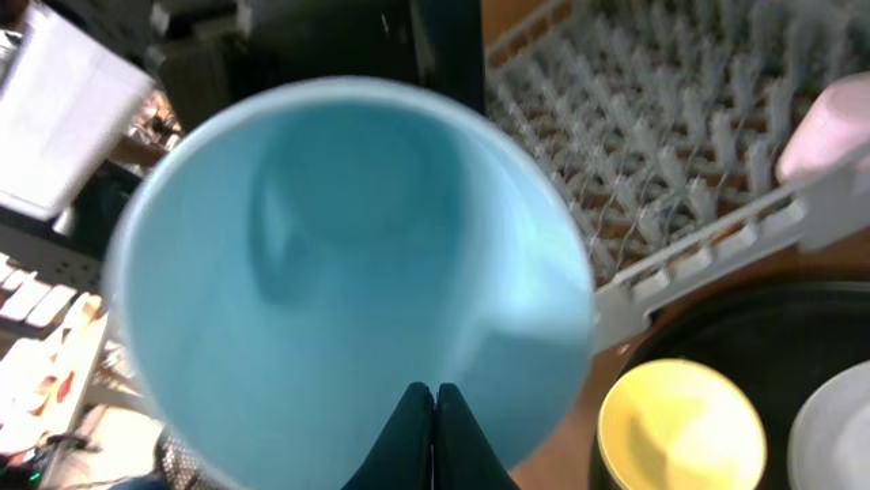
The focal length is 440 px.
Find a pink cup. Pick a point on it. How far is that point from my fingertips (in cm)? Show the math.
Where the fingertips would meet: pixel (430, 406), depth ≈ 9.5 cm
Pink cup: pixel (829, 123), depth ≈ 35.2 cm
Forward = object depth - fingertip depth = 35.2 - 9.5 = 25.7 cm
Right of the fingertips ≈ 32.2 cm
Down from the fingertips ≈ -13.2 cm
Total distance = sqrt(forward^2 + right^2 + down^2) = sqrt(25.7^2 + 32.2^2 + (-13.2)^2) = 43.3 cm
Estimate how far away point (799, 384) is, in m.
0.365
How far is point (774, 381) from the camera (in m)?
0.375
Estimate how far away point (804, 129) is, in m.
0.378
